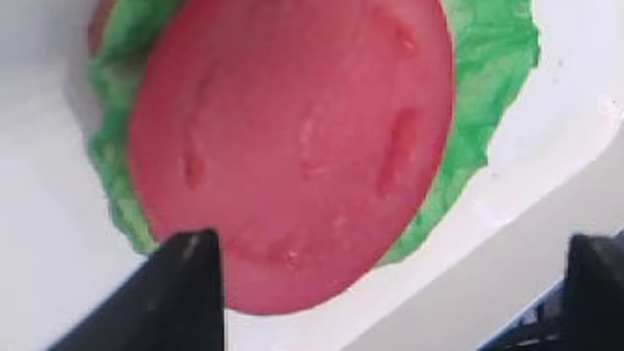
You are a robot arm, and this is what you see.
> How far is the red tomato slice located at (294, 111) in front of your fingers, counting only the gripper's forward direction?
approximately 2.1 in
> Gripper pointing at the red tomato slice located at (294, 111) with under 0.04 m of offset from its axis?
yep
